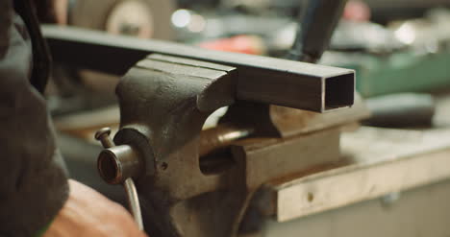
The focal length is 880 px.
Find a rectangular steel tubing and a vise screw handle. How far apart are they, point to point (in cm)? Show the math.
Rectangular steel tubing: pixel (250, 68), depth ≈ 98.0 cm
Vise screw handle: pixel (119, 170), depth ≈ 94.2 cm
Gap in the image plane ≈ 17.9 cm
Depth gap = 98.0 - 94.2 = 3.8 cm
Straight-line distance = sqrt(gap in the image plane^2 + depth gap^2) = sqrt(17.9^2 + 3.8^2) = 18.3 cm
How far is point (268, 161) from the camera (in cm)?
103.9
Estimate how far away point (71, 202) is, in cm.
88.9
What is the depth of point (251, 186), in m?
1.025
